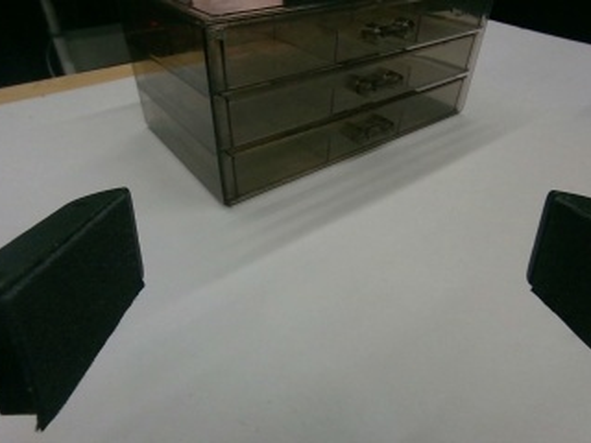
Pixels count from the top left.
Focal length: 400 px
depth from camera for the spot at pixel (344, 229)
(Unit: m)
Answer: 0.231 m
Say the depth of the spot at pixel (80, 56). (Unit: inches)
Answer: 61.9 in
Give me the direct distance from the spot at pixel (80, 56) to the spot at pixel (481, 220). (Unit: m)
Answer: 1.760 m
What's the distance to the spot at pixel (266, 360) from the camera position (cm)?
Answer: 16.6 cm
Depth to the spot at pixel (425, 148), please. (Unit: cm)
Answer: 30.5 cm
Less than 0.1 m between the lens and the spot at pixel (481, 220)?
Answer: no
